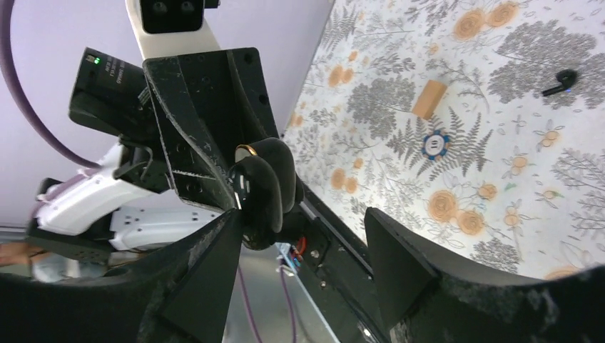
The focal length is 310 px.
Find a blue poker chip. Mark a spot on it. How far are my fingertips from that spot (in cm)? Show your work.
Where the fingertips would meet: pixel (303, 213), depth ≈ 14.9 cm
Blue poker chip: pixel (435, 146), depth ≈ 40.4 cm
Ahead = object depth - fingertip depth = 40.4 - 14.9 = 25.5 cm
Right of the fingertips ≈ 17.2 cm
Down from the fingertips ≈ -5.6 cm
Distance = √(ahead² + right² + down²) = √(25.5² + 17.2² + (-5.6)²) = 31.3 cm
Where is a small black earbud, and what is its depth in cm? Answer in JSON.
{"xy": [566, 75], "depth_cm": 29.2}
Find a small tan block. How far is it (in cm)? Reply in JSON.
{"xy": [434, 91], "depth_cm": 41.1}
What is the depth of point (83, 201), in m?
0.382
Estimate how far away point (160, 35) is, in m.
0.216
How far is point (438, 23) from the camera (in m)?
0.441
